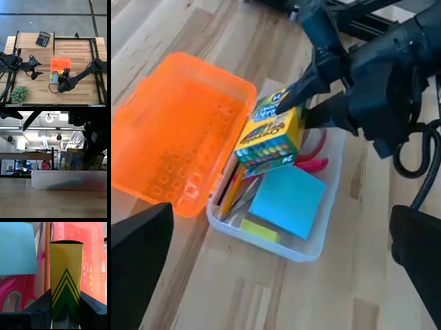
[request] how far up or down should you move the gripper, in its own frame, to line up on the small yellow block at [259, 230], in millimeters? Digits only. Use signs: + is down.
[reply] 131
[request] would 100 mm of forward travel leave the gripper short of the green-yellow packet at [269, 135]
[reply] Yes.
[request] Would the tool's pointing direction hit within 30 mm of the green-yellow packet at [269, 135]?
[reply] Yes.
[request] What's the forward offset of the light-blue notepad at [286, 202] from the fingertips along the tool axis, in millimeters? Digits only.
[reply] 223
